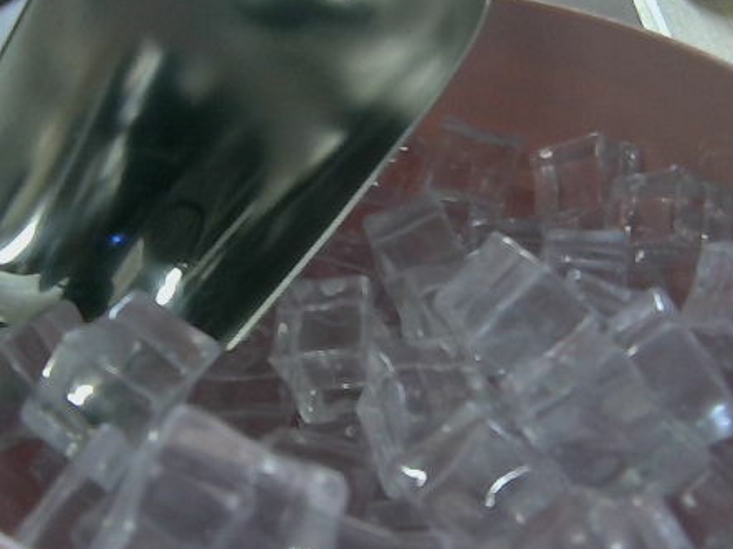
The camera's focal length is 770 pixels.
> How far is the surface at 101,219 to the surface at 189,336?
Approximately 0.063 m
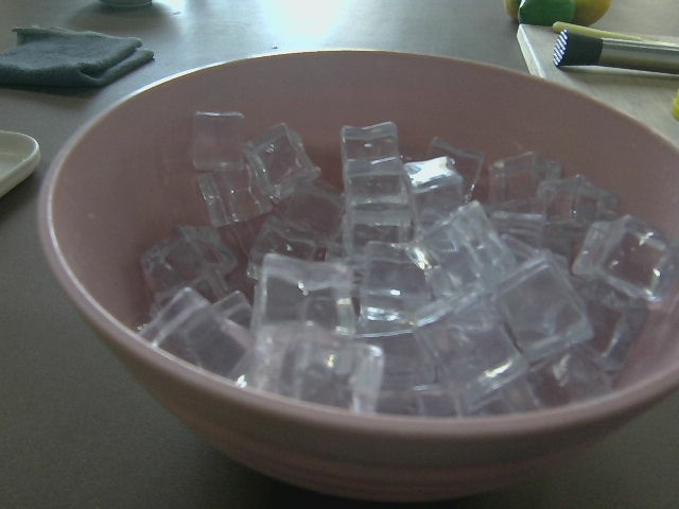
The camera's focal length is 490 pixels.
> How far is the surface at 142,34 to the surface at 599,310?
Approximately 0.567 m
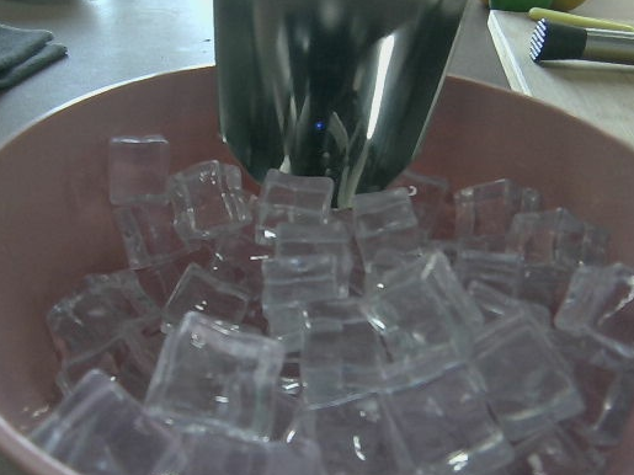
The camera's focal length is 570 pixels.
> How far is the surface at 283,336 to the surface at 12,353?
Approximately 0.080 m
